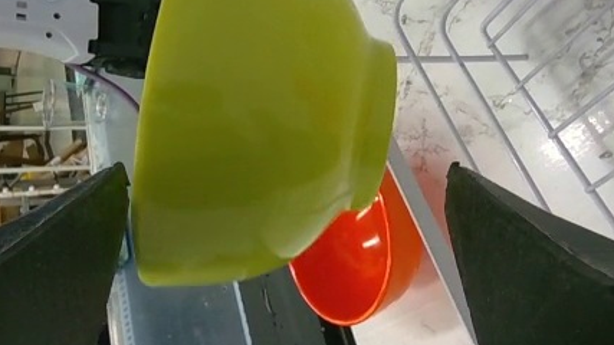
**Question:** left or right for the orange bowl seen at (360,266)
**Answer:** right

**Question:** What's the along-axis gap between the gripper tips and the orange bowl, in mm?
**Answer:** 83 millimeters

